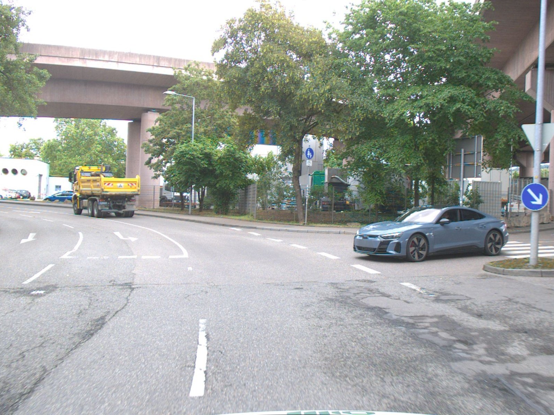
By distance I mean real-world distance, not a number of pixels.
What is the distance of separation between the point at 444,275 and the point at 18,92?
21.7 m

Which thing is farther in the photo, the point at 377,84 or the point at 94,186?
the point at 94,186

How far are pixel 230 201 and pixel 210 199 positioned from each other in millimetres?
9083

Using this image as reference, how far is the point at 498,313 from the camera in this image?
771 cm

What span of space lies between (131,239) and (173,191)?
29.2m

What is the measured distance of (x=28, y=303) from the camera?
28.1 feet

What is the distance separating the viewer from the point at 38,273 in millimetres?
11982

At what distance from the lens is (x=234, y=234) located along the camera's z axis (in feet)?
80.2

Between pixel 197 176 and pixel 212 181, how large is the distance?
5.57ft

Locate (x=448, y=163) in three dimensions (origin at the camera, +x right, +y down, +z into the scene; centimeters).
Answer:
(895, -221, 2880)

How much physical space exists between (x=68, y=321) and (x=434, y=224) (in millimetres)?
10104

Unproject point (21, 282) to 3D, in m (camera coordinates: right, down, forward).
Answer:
(-4.74, 1.33, 10.62)

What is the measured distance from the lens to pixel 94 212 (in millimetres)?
38150

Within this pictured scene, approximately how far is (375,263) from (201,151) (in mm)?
26834

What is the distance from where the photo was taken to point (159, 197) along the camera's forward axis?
54767 millimetres

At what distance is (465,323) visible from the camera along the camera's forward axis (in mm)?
7053

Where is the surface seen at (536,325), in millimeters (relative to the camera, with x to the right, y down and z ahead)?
(3305, 1436, 6987)

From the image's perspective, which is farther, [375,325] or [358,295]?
[358,295]

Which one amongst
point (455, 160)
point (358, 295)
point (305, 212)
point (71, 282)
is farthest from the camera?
point (305, 212)

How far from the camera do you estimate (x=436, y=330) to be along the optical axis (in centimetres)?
667

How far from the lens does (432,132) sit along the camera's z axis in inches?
1166

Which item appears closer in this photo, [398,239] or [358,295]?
[358,295]

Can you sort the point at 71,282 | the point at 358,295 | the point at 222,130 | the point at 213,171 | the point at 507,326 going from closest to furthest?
the point at 507,326 → the point at 358,295 → the point at 71,282 → the point at 213,171 → the point at 222,130
